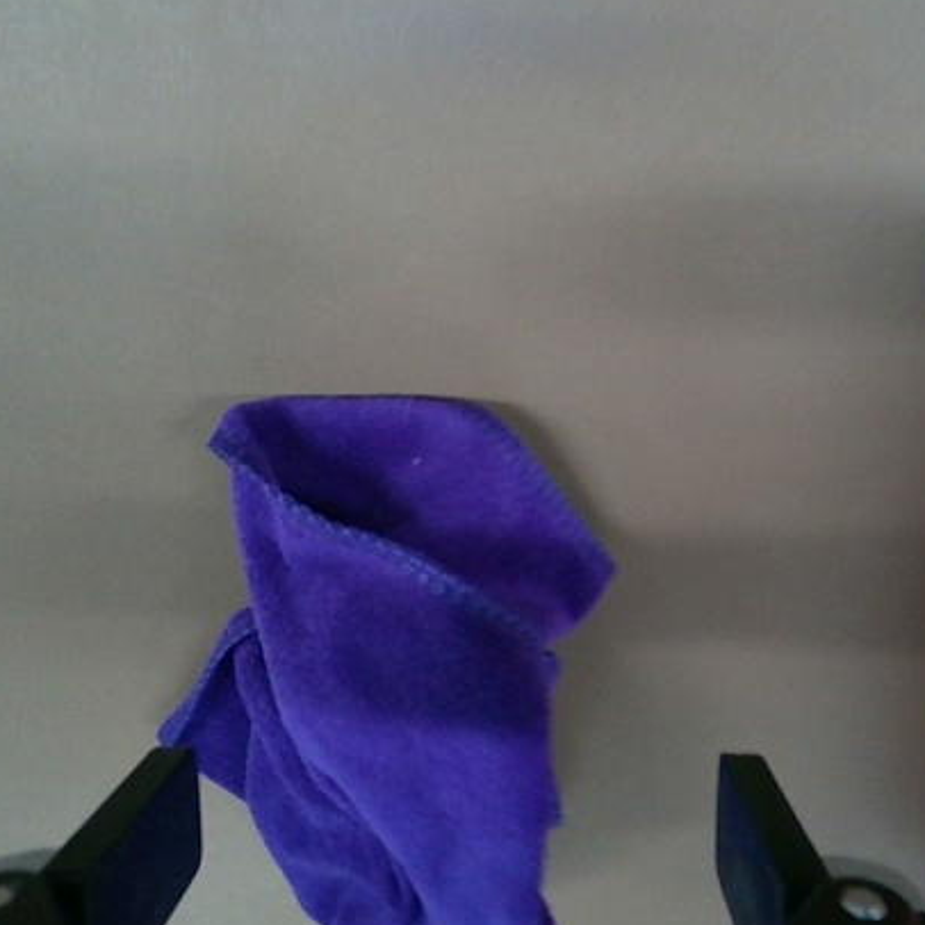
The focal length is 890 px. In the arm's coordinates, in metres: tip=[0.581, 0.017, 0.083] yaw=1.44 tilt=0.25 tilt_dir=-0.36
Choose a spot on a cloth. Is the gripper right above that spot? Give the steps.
Cloth: pixel (408, 677)
Where the gripper would land: (481, 679)
Gap right in the picture ≈ -0.016 m
Gap up in the picture ≈ 0.000 m
Picture right, in the arm's axes = (cos(yaw), sin(yaw)) = (cos(1.44), sin(1.44)) = (0.130, 0.991)
Picture up, in the arm's axes = (-sin(yaw), cos(yaw)) = (-0.991, 0.130)
Move = gap right · picture right + gap up · picture up = -0.016 · (0.130, 0.991) + 0.000 · (-0.991, 0.130) = (-0.002, -0.016) m
Target = tip + move = (0.581, 0.017) + (-0.002, -0.016) = (0.579, 0.001) m
Length of the move = √((-0.002)² + (-0.016)²) = 0.016 m
Lined up (within 0.02 m)? 0.016 < 0.02, so yes
